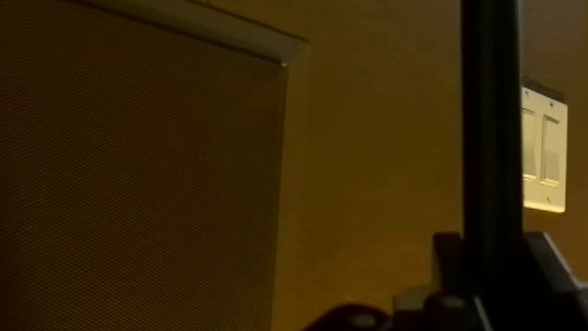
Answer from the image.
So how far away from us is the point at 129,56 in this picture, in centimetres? It's roughly 35.3 cm from the lens.
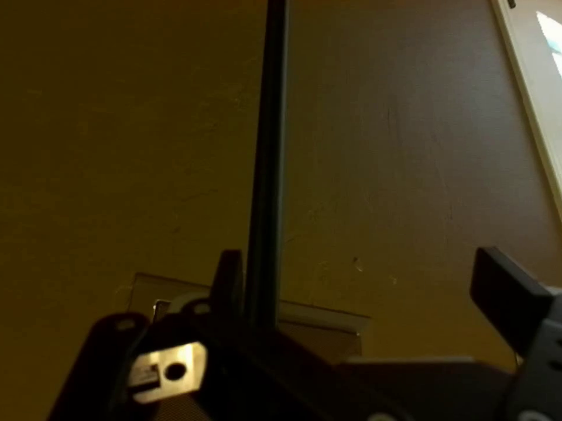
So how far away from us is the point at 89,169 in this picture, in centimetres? It's roughly 40.1 cm from the lens.
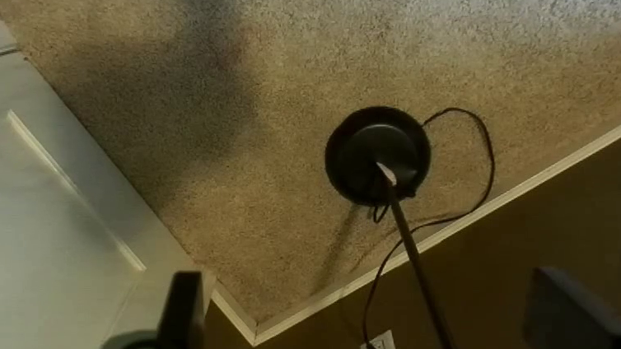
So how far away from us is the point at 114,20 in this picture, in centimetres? It's roughly 113.3 cm from the lens.
